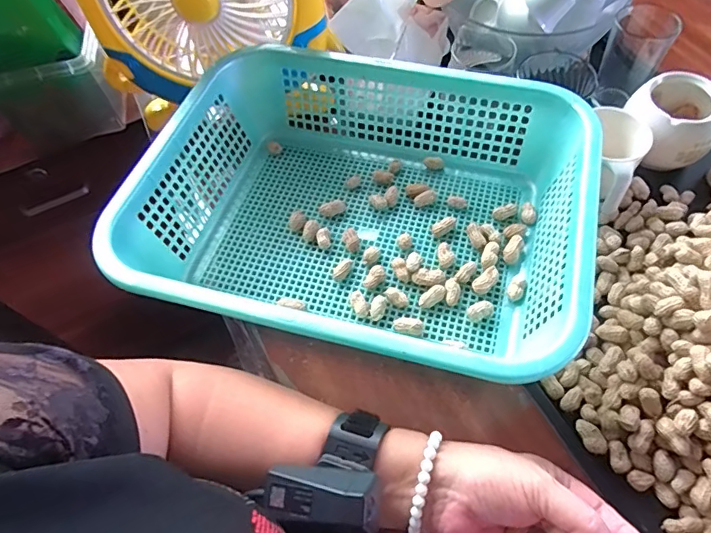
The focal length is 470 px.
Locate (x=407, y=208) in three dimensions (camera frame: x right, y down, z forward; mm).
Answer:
(55, -61, 495)

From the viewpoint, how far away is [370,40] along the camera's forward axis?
1.814ft

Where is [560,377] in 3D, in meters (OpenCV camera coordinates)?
(0.178, 0.097, 0.400)

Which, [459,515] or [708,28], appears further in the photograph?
[708,28]

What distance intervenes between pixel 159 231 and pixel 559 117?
39.3 cm

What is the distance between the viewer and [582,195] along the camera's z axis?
0.371m

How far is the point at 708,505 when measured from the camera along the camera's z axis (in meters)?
0.330

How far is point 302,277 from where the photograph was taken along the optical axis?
0.473 m

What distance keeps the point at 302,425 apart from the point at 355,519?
3.17 inches

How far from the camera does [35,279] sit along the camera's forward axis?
0.856 m

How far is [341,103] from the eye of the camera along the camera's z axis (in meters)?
0.520

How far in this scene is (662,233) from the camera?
1.464 ft

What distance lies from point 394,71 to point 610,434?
0.387m

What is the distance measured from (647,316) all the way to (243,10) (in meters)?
0.484

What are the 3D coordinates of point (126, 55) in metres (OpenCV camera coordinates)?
(-0.242, -0.224, 0.515)

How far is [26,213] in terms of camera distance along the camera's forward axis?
736 millimetres

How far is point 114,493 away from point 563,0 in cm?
57.3

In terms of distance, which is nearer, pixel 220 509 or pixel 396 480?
pixel 220 509

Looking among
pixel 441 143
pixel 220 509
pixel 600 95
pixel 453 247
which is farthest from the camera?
pixel 600 95

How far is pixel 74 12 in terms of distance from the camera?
61.7 cm

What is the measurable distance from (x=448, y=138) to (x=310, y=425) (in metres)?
0.337

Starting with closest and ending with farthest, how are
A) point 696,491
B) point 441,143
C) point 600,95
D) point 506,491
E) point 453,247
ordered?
point 506,491 < point 696,491 < point 453,247 < point 441,143 < point 600,95

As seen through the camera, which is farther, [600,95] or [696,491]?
[600,95]
